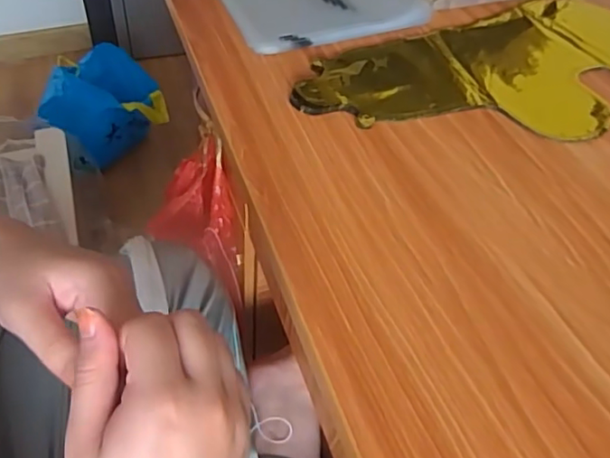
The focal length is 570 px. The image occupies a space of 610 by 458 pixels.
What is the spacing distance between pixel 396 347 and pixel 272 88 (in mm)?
273

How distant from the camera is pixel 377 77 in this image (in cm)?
54.8

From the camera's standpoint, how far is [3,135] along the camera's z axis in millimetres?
1247

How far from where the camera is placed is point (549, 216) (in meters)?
0.454

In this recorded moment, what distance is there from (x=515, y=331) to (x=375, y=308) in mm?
88

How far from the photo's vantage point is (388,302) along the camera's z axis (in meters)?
0.391

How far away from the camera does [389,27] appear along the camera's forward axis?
609mm

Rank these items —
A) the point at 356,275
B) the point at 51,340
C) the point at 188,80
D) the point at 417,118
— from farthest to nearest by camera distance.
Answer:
the point at 188,80 > the point at 417,118 > the point at 356,275 > the point at 51,340

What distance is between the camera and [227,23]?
23.73 inches

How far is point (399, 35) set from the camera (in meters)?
0.608

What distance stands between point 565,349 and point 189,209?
45.2 cm

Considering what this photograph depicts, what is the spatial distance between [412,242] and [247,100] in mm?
204

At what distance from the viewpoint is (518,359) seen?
0.373 meters

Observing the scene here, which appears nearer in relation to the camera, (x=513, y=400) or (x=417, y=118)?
(x=513, y=400)

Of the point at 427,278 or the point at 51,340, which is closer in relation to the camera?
the point at 51,340

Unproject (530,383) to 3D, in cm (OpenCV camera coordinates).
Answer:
(13.1, 9.0, 36.4)

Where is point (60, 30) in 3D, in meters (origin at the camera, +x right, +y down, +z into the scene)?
(-0.819, -0.665, 1.778)

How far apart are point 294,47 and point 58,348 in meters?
0.402

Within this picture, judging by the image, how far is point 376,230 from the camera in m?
0.429

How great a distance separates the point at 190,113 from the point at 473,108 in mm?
1530

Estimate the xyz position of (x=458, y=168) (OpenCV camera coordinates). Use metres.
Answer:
(0.124, -0.052, 0.484)

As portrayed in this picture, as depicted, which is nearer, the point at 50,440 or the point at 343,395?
the point at 343,395

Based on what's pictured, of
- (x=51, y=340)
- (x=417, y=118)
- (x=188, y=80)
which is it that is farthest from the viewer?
(x=188, y=80)
